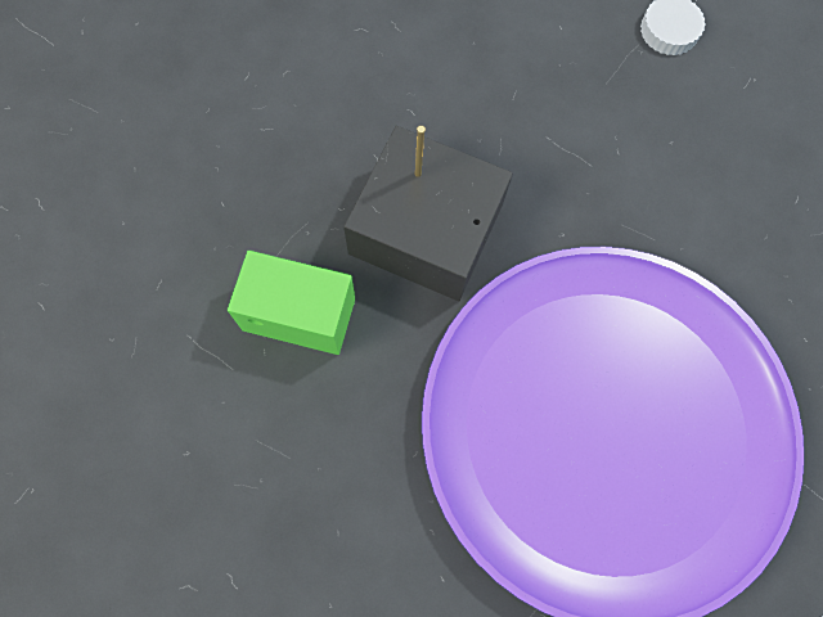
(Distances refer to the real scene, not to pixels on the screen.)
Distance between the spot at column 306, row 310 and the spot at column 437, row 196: 115 mm
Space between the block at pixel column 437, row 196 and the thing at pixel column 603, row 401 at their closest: 8 mm
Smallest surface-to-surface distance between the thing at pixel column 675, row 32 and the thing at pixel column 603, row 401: 181 mm
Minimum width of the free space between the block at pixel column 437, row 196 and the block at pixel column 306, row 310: 28 mm
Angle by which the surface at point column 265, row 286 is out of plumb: 90°
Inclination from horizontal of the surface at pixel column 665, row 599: 26°
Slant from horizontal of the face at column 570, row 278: 22°
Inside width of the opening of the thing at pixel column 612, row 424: 238 mm
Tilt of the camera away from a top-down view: 17°
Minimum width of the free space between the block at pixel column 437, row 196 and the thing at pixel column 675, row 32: 185 mm
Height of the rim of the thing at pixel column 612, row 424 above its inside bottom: 15 mm
